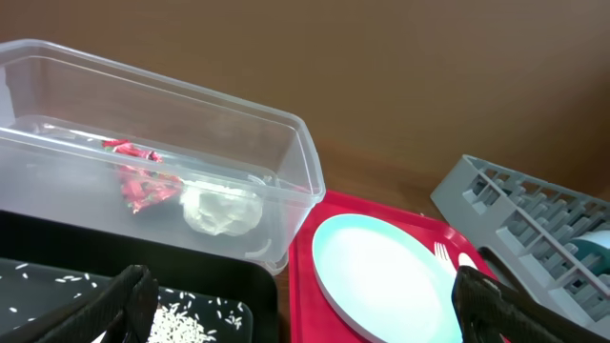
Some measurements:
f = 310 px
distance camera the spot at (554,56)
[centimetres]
61.6 centimetres
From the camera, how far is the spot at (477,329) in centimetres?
8.3 centimetres
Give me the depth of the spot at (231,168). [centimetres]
43.3 centimetres
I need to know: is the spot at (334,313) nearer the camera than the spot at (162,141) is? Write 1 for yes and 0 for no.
1
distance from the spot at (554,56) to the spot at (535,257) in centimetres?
44.7 centimetres
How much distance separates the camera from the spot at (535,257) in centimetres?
41.0 centimetres
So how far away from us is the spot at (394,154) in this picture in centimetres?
69.1 centimetres
